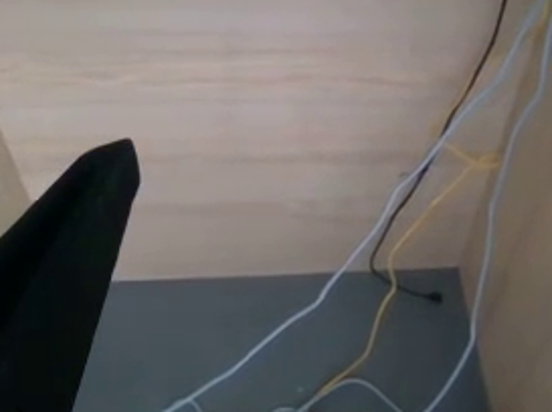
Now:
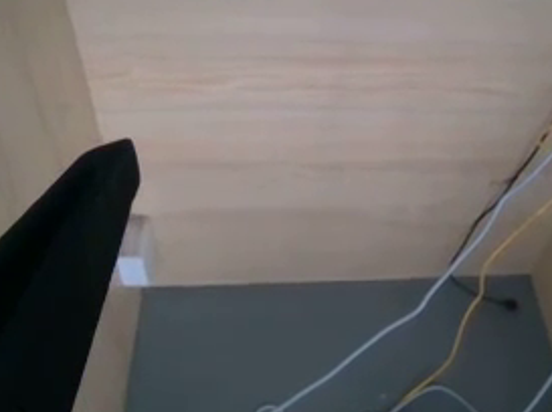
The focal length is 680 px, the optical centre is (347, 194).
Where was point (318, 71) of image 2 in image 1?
[205, 63]
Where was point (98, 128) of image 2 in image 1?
out of view
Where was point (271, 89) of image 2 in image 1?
[162, 82]
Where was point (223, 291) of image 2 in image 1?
[147, 286]
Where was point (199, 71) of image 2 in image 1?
[85, 65]
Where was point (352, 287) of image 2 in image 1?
[276, 281]
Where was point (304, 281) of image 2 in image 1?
[228, 276]
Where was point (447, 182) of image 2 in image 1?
[356, 174]
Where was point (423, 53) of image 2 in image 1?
[308, 44]
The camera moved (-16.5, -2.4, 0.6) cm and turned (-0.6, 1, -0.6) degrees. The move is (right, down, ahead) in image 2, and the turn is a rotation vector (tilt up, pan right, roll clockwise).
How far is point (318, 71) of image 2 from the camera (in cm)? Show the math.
Same point in image 1: (205, 63)
Lens distortion: small
With the camera's turn undone = (205, 63) rotated by (0.6, -1, 0.6) degrees = (194, 54)
Shift in x = 194 - 318 = -124 px
Pixels from centre = 194 - 347 = -153 px
Depth = (focal length × move right - pixels from centre × move ahead) / shift = (680 × (-16.5) - (-153) × 0.6) / (-124) = (-11220 - (-91.8)) / (-124) = -11128.2 / (-124) = 89.7 cm
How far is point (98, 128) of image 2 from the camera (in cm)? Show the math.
Same point in image 1: out of view, so can't triangulate
Depth by eye ≈ 90.2 cm
